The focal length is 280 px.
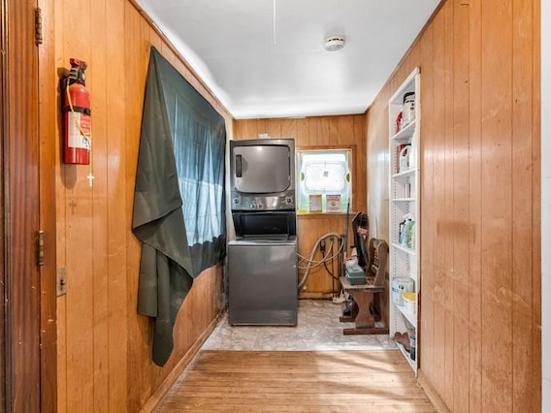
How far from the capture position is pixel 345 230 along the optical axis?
356 centimetres

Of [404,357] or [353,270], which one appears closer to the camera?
[404,357]

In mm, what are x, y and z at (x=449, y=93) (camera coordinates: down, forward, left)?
(-612, 1473, -944)

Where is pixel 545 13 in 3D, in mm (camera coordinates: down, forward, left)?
(-566, 783, -790)

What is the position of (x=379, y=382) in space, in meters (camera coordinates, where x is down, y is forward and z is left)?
(1.24, 1.95, -0.74)

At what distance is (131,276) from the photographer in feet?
5.09

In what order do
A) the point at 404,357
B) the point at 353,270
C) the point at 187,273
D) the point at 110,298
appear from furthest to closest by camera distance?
the point at 353,270 → the point at 404,357 → the point at 187,273 → the point at 110,298

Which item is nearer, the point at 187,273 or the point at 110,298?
the point at 110,298

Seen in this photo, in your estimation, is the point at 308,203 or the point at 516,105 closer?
the point at 516,105

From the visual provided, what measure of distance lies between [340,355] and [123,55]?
2.56m

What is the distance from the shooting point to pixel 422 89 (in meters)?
1.83

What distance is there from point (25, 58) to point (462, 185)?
1826 mm

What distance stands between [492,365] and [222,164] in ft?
8.93

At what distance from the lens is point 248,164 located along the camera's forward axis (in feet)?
10.1

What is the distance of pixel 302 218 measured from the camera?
148 inches

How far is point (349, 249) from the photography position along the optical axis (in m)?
3.64

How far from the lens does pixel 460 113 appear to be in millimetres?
1367

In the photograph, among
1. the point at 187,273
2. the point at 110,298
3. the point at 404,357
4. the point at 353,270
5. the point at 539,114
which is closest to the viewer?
the point at 539,114

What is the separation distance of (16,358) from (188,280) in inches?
36.0

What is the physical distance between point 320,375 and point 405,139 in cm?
206

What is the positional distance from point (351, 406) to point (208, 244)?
1.63 metres

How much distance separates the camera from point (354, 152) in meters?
3.69

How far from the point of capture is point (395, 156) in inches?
98.1
